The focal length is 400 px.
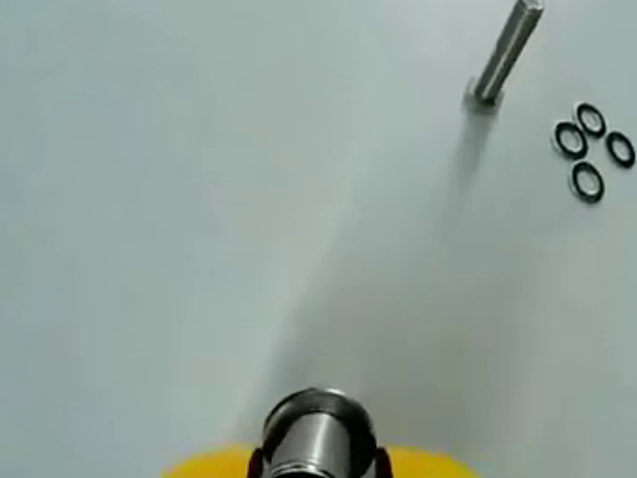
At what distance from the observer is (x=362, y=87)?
16.1cm

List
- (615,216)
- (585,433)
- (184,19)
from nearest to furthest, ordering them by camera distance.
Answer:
1. (585,433)
2. (615,216)
3. (184,19)

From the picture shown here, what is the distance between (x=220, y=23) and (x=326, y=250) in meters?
0.130

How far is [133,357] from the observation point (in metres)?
0.139

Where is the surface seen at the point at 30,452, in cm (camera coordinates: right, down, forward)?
(-13.6, 9.7, 13.0)

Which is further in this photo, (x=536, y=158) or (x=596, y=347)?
(x=536, y=158)

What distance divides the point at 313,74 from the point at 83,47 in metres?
0.142

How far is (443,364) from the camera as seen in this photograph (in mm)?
132

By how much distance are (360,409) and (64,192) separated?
0.161m

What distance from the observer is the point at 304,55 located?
16.7 centimetres

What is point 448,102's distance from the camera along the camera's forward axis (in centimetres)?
15.7

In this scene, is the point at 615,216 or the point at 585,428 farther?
the point at 615,216

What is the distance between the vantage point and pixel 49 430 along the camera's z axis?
133 mm

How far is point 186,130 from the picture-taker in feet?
0.529

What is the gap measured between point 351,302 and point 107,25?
20.8 centimetres

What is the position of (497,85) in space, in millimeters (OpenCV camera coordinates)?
(71, -63, 140)

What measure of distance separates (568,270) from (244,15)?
0.622 ft

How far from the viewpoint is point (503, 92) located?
0.157m

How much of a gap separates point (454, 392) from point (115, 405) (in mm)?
132

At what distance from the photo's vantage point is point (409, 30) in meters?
0.168

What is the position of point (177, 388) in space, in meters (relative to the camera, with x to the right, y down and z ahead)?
(-0.053, 0.056, 0.135)

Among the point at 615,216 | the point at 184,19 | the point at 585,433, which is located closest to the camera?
the point at 585,433

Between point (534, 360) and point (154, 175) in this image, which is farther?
point (154, 175)
